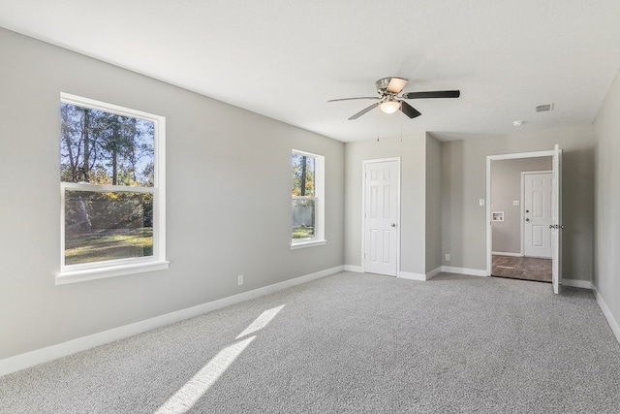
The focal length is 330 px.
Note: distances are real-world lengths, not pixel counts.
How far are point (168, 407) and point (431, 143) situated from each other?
17.6 ft

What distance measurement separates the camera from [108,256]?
122 inches

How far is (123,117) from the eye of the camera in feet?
10.5

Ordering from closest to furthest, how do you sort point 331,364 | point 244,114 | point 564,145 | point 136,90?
point 331,364
point 136,90
point 244,114
point 564,145

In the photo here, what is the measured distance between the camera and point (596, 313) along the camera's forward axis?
3.78 metres

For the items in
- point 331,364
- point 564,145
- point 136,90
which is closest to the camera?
point 331,364

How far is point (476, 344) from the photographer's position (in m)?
2.95

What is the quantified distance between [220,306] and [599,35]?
430cm

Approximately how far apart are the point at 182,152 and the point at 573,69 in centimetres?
387

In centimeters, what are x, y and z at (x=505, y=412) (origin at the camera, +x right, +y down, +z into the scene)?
(116, 122, 197)

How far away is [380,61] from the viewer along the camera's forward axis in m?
2.89

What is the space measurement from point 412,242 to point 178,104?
4.16 m

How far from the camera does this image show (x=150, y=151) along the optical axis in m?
3.40

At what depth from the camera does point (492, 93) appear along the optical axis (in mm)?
3656

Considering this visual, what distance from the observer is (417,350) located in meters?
2.83

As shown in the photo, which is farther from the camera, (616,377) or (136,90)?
(136,90)

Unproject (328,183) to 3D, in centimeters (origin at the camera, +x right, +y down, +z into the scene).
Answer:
(34, -42, 600)

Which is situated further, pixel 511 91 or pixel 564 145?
pixel 564 145

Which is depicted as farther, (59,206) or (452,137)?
(452,137)

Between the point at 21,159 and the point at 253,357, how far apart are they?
2326 millimetres

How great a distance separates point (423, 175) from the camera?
18.2 ft

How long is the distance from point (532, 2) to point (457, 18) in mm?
422

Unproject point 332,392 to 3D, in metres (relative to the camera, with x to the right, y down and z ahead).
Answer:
(0.15, 1.22, 2.18)
